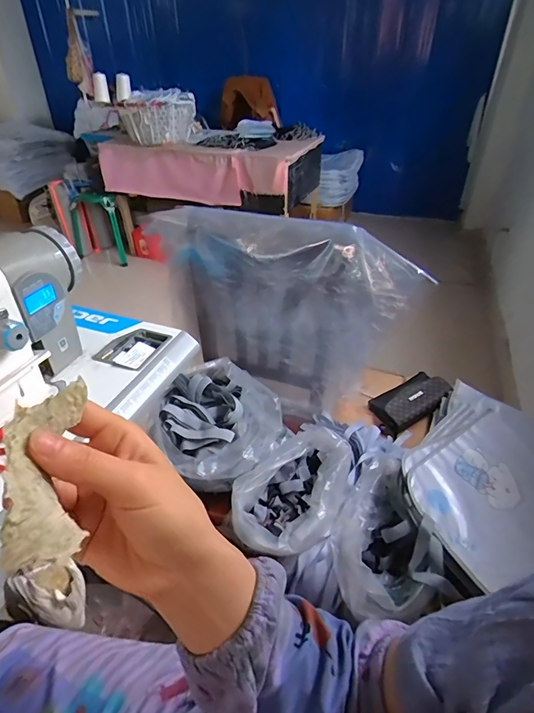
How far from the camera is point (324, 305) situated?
952 mm

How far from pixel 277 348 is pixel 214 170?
163.2 centimetres

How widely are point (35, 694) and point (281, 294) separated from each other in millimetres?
791

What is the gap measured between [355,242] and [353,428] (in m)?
0.452

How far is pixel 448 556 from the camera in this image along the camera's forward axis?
0.726 metres

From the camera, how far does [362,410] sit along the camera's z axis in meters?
1.150

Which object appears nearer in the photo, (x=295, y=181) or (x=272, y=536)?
(x=272, y=536)

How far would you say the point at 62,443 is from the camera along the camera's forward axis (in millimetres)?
224

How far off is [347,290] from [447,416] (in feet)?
1.381

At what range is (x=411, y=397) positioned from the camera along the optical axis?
44.79 inches

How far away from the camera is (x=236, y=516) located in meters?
0.795

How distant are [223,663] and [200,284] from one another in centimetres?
86.9

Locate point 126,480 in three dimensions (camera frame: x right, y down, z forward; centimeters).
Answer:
(-7.7, 6.8, 22.9)

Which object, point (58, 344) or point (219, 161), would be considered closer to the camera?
point (58, 344)

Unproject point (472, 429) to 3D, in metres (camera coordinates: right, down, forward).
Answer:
(0.479, 0.169, 0.977)

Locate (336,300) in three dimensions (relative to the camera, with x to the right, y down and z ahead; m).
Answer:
(0.152, -0.124, 0.922)

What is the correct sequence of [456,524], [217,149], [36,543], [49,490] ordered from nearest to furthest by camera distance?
[36,543], [49,490], [456,524], [217,149]

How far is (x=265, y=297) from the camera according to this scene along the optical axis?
3.295 ft

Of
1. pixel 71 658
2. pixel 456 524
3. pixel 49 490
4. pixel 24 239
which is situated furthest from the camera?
pixel 456 524

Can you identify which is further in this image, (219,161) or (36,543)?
(219,161)

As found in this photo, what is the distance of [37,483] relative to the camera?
20.9cm

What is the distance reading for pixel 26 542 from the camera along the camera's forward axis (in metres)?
0.187

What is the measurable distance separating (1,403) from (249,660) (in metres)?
0.530
